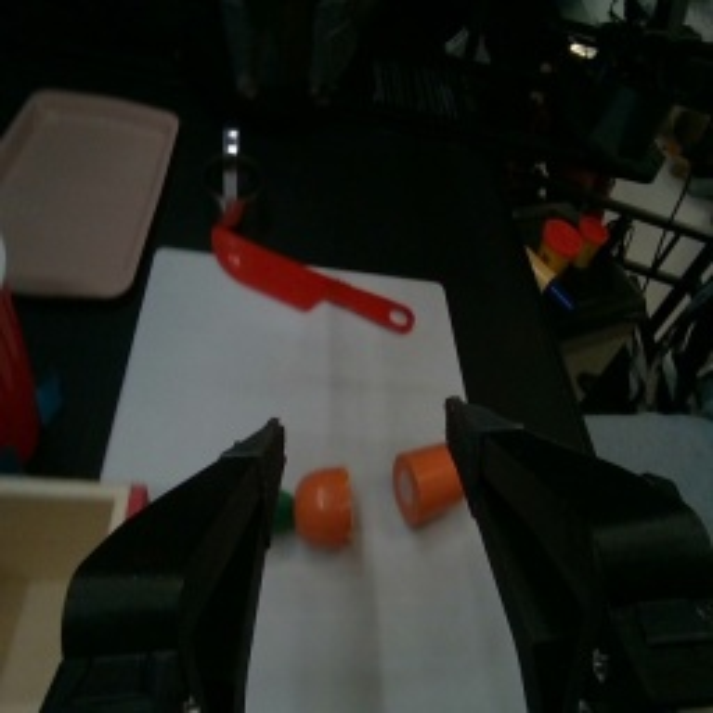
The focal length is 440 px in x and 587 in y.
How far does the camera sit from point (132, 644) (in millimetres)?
69

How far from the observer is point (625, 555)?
7.2cm

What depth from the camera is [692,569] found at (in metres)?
0.072

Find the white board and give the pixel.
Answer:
(307, 391)

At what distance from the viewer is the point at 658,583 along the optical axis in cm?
7.1

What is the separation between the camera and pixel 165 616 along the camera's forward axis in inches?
2.71

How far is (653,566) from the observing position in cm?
7.1

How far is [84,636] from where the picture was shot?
2.70 inches

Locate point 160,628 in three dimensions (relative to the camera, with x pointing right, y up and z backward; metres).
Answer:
(-0.031, -0.032, -0.069)

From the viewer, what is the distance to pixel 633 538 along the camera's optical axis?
0.237 feet

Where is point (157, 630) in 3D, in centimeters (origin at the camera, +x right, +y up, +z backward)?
(-3.2, -3.2, -6.9)
